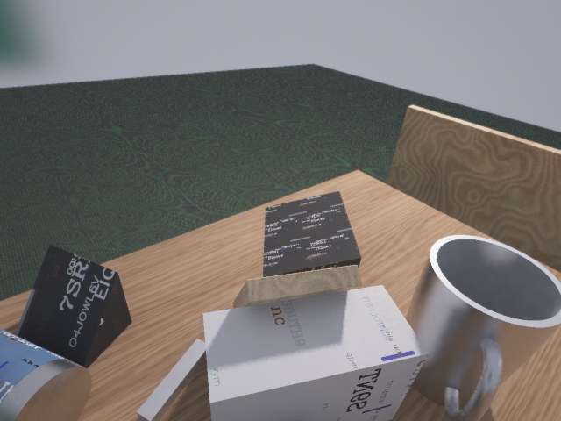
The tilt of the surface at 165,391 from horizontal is 0 deg.
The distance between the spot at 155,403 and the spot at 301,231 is 25.3 cm.
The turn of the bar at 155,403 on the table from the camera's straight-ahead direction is 24 deg.
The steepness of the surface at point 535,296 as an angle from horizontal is 89 deg.
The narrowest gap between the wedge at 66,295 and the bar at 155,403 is 6.8 cm.
